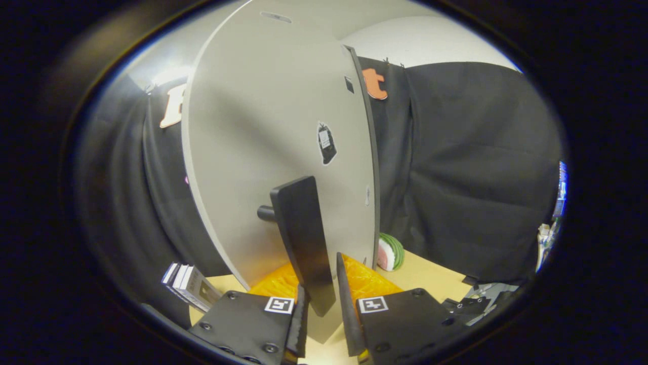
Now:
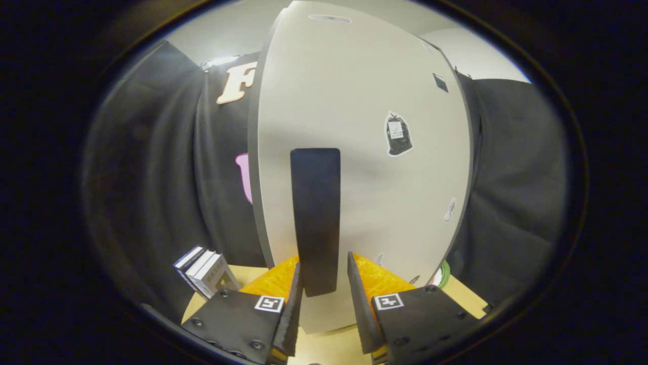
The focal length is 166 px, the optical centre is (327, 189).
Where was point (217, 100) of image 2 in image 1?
[160, 124]
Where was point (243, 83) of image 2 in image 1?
[181, 105]
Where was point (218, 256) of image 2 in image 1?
[192, 268]
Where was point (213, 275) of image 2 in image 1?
[194, 284]
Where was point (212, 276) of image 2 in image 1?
[194, 285]
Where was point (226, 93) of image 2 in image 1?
[167, 116]
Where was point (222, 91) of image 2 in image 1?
[164, 114]
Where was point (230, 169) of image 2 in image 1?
[180, 188]
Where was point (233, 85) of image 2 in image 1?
[173, 108]
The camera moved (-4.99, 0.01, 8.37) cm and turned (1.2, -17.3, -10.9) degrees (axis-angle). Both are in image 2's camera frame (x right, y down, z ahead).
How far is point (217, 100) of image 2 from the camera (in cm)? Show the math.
Same point in image 1: (160, 124)
Lens distortion: too large to triangulate
Depth by eye ≈ 56.0 cm
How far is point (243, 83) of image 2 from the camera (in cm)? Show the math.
Same point in image 1: (181, 105)
Lens distortion: too large to triangulate
Depth by eye ≈ 54.5 cm
